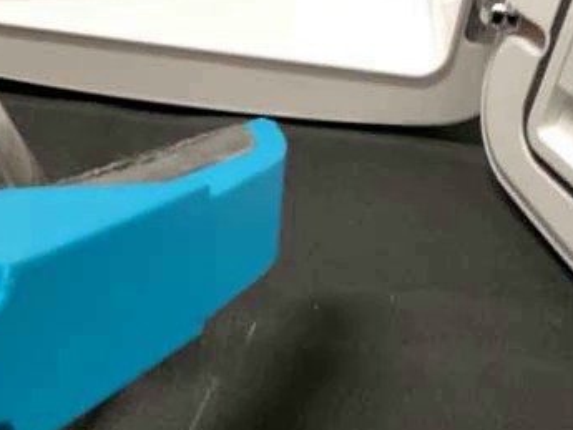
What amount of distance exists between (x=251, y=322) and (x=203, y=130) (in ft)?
0.322

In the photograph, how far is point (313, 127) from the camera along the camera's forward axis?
0.942ft

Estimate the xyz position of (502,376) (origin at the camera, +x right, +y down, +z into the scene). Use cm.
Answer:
(6.0, 4.5, 20.2)

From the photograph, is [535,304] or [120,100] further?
[120,100]

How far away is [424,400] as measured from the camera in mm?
194

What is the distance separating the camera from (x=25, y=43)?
27.9cm

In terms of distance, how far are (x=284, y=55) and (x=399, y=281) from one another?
0.331 ft

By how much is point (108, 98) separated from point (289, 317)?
133 mm

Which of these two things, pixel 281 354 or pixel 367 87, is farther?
pixel 367 87

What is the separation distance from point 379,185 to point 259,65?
0.211 ft

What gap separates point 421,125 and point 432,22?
0.045 meters

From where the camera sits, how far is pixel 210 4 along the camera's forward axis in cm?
30.3

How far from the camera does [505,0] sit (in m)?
0.245

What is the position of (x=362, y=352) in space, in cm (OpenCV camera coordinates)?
(2.2, 3.9, 20.4)

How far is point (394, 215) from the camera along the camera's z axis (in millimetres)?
251

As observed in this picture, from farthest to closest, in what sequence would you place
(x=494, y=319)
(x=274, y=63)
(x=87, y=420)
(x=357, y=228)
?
(x=274, y=63)
(x=357, y=228)
(x=494, y=319)
(x=87, y=420)

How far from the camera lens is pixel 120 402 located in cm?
18.7

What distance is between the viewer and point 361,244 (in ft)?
0.781

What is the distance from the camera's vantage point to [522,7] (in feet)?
0.774

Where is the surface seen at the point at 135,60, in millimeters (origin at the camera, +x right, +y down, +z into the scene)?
(-58, -59, 278)

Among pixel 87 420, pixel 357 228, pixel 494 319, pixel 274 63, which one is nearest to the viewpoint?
pixel 87 420

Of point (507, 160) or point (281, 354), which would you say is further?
point (507, 160)

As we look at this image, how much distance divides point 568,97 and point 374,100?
7.7 centimetres
